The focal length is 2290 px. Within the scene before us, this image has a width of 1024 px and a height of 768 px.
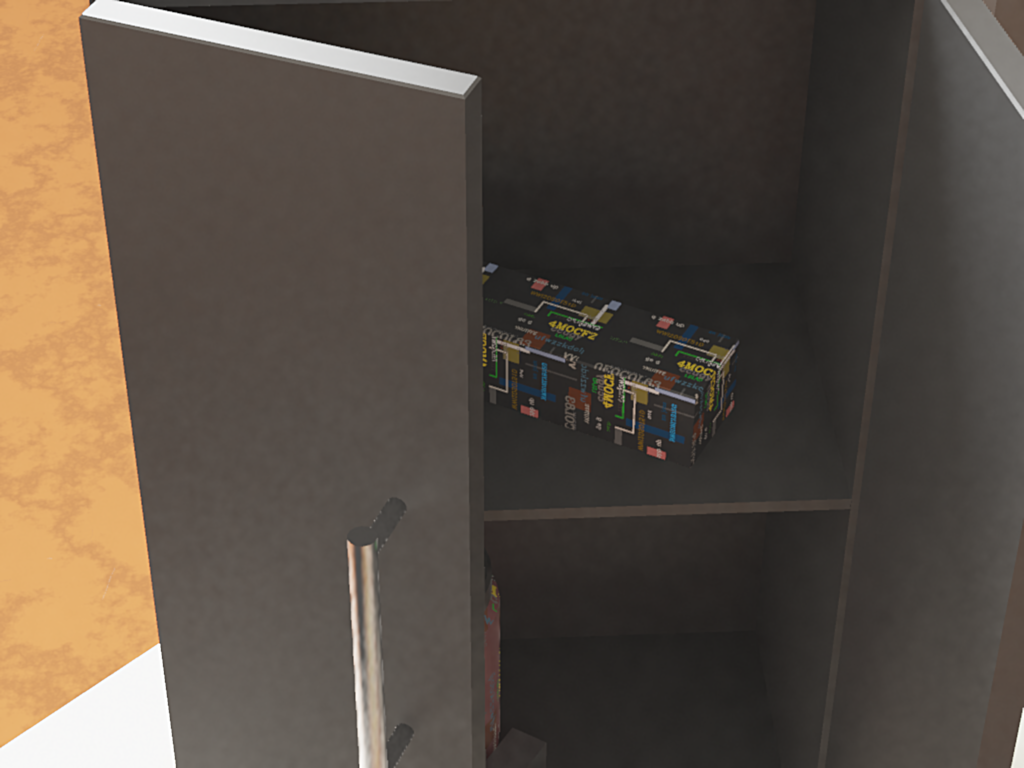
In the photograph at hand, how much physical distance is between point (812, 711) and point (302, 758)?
24.2cm

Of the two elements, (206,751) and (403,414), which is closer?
(403,414)

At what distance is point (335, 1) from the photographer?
0.784 m

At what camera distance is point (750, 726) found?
45.83 inches

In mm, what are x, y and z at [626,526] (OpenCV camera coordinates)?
(58, 73, 1167)

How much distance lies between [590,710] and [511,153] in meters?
0.311

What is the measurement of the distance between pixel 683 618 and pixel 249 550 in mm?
375

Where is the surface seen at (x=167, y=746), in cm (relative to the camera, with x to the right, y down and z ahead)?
(-17.4, 18.3, 115.9)

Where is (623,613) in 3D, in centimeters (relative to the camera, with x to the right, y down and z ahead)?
(5.9, 12.1, 120.5)

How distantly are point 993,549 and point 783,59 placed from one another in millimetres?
293

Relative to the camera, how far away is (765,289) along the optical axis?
105.2 centimetres

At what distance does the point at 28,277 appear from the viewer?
257.0cm

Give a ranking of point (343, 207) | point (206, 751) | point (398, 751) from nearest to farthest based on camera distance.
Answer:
point (343, 207) → point (398, 751) → point (206, 751)

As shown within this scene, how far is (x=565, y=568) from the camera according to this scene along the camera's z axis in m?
1.183

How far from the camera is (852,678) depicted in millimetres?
976

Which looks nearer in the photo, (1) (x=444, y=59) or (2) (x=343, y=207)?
(2) (x=343, y=207)

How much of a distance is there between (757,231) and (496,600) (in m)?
0.214

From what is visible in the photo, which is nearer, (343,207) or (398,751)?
(343,207)

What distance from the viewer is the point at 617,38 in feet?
3.248

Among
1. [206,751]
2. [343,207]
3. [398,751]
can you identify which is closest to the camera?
[343,207]

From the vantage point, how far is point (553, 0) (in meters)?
0.977

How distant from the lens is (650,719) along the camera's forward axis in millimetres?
1168

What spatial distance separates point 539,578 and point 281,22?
0.348 metres
